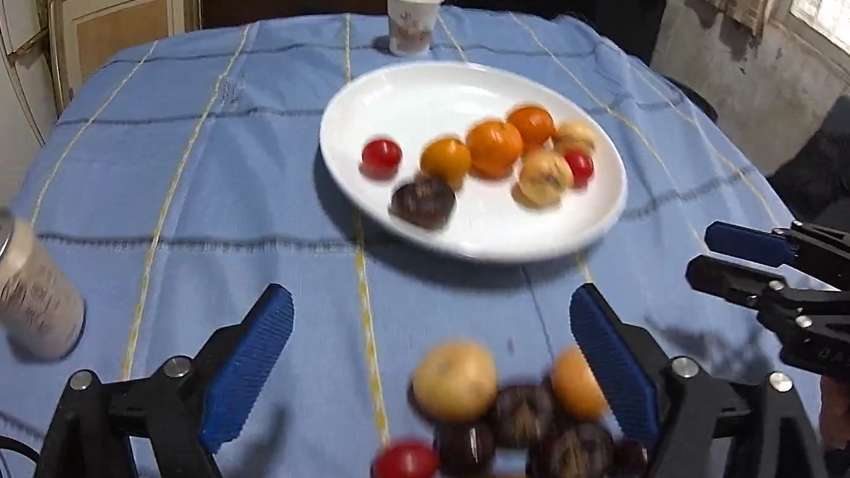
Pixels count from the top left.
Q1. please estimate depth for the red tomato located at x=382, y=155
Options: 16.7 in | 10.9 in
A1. 10.9 in

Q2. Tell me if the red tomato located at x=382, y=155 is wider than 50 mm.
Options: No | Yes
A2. No

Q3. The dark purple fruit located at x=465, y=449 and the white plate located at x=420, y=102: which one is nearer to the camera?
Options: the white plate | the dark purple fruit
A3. the dark purple fruit

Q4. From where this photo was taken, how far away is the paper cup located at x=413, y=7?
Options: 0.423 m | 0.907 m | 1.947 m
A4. 0.423 m

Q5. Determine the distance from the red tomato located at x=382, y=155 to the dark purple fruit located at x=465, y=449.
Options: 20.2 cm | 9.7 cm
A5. 20.2 cm

